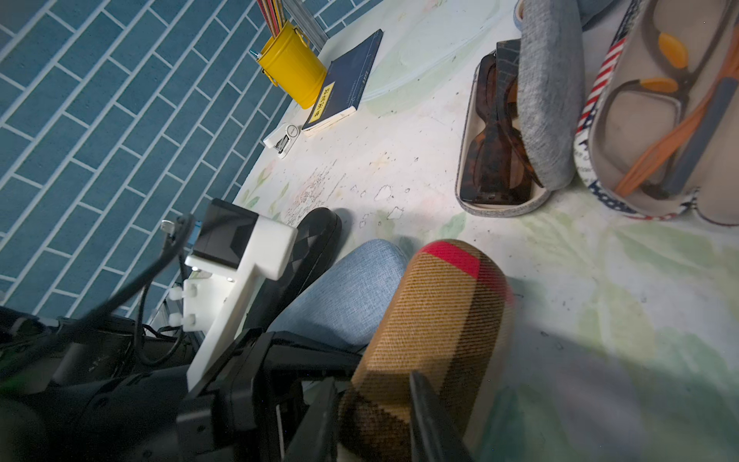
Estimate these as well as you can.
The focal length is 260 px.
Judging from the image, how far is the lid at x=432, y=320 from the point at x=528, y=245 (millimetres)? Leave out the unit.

105

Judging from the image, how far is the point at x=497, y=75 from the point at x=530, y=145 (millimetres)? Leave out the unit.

114

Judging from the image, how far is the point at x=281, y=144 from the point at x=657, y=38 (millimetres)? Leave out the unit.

509

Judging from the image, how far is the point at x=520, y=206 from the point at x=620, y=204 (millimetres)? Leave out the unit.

49

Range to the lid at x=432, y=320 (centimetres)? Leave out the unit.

9.6

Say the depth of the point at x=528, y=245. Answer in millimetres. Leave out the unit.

164

